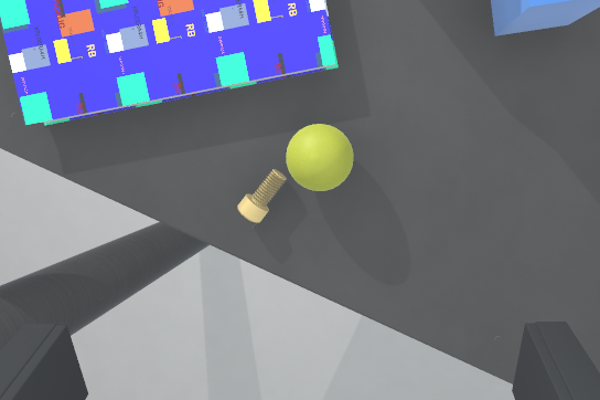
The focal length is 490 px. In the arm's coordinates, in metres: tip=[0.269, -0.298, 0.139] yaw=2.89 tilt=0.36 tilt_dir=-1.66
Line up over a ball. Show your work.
Ball: pixel (319, 157)
Spot straight below the gripper: (356, 200)
Offset right in the picture ≈ -0.020 m
Offset up in the picture ≈ 0.031 m
Picture right, in the arm's axes = (cos(yaw), sin(yaw)) = (cos(2.89), sin(2.89)) = (-0.969, 0.249)
Picture up, in the arm's axes = (-sin(yaw), cos(yaw)) = (-0.249, -0.969)
Move = offset right × picture right + offset up × picture up = -0.020 × (-0.969, 0.249) + 0.031 × (-0.249, -0.969) = (0.012, -0.035) m
Target = tip + move = (0.269, -0.298) + (0.012, -0.035) = (0.281, -0.333) m
Distance to move = √(0.012² + (-0.035)²) = 0.037 m
Already lined up (within 0.02 m)? 0.037 ≥ 0.02, so no
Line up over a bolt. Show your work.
Bolt: pixel (261, 198)
Spot straight below the gripper: (356, 200)
Offset right in the picture ≈ -0.062 m
Offset up in the picture ≈ 0.003 m
Picture right, in the arm's axes = (cos(yaw), sin(yaw)) = (cos(2.89), sin(2.89)) = (-0.969, 0.249)
Picture up, in the arm's axes = (-sin(yaw), cos(yaw)) = (-0.249, -0.969)
Move = offset right × picture right + offset up × picture up = -0.062 × (-0.969, 0.249) + 0.003 × (-0.249, -0.969) = (0.059, -0.018) m
Target = tip + move = (0.269, -0.298) + (0.059, -0.018) = (0.328, -0.316) m
Distance to move = √(0.059² + (-0.018)²) = 0.062 m
Already lined up (within 0.02 m)? 0.062 ≥ 0.02, so no
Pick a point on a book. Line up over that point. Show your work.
Book: pixel (152, 3)
Spot straight below the gripper: (356, 200)
Offset right in the picture ≈ -0.129 m
Offset up in the picture ≈ 0.127 m
Picture right, in the arm's axes = (cos(yaw), sin(yaw)) = (cos(2.89), sin(2.89)) = (-0.969, 0.249)
Picture up, in the arm's axes = (-sin(yaw), cos(yaw)) = (-0.249, -0.969)
Move = offset right × picture right + offset up × picture up = -0.129 × (-0.969, 0.249) + 0.127 × (-0.249, -0.969) = (0.093, -0.155) m
Target = tip + move = (0.269, -0.298) + (0.093, -0.155) = (0.362, -0.453) m
Distance to move = √(0.093² + (-0.155)²) = 0.181 m
Already lined up (within 0.02 m)? 0.181 ≥ 0.02, so no
